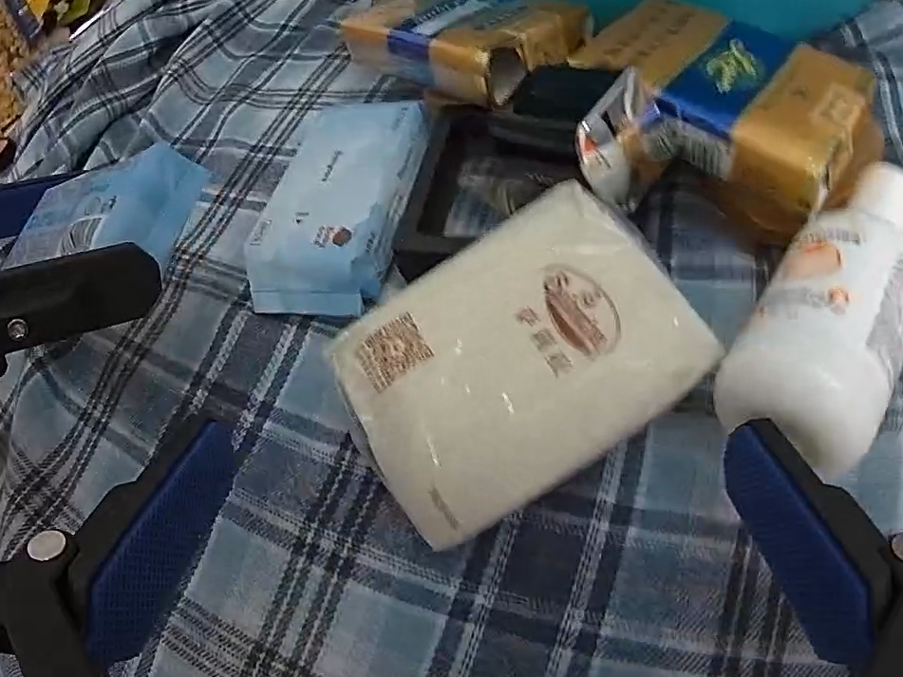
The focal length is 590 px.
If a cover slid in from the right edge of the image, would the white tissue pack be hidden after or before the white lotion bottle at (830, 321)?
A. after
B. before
A.
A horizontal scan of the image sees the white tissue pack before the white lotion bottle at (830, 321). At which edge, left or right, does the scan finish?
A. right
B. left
A.
